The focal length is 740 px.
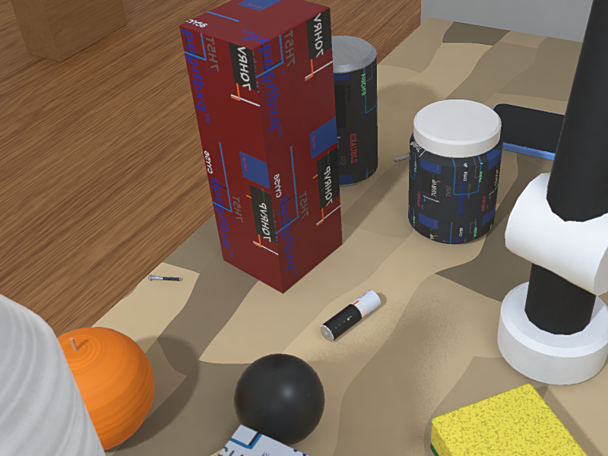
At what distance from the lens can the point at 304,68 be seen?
19.28 inches

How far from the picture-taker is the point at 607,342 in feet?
1.55

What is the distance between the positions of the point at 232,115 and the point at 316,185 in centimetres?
9.2

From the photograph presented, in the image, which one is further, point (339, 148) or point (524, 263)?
point (339, 148)

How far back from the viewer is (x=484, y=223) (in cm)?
59.3

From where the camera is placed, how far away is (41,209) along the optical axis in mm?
1724

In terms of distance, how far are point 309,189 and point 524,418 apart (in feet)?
0.72

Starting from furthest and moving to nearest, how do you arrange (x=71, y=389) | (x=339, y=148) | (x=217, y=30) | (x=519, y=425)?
1. (x=339, y=148)
2. (x=217, y=30)
3. (x=519, y=425)
4. (x=71, y=389)

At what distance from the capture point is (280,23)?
47.1 centimetres

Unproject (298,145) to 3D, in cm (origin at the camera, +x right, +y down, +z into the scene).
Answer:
(-0.4, -5.8, 51.6)

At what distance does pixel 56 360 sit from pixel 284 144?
306mm

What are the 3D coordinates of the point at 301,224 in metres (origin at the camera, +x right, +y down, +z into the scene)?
(-0.002, -0.003, 0.556)

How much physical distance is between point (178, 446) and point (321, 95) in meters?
0.25

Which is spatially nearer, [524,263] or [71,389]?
[71,389]

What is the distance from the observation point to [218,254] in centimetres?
61.7

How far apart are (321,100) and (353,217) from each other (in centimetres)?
15.1

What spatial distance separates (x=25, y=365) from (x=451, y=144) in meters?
0.40

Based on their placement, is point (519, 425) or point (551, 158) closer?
point (519, 425)

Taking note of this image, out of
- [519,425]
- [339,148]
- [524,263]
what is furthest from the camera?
[339,148]

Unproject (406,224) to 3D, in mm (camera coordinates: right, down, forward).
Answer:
(87, -3, 629)

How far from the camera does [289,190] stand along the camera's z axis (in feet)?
1.73

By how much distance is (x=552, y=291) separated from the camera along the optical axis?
456 mm

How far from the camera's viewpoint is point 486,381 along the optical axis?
49.4 centimetres
